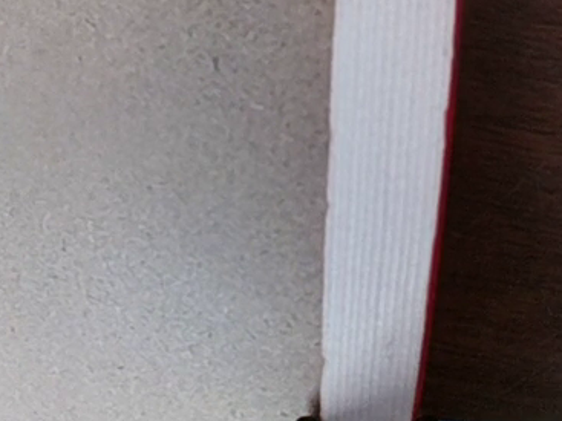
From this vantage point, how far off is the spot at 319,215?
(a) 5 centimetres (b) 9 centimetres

(b) 9 centimetres

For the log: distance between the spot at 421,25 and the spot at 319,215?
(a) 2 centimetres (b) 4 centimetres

(b) 4 centimetres

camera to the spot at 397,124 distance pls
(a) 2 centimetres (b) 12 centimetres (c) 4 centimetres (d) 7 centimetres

(d) 7 centimetres

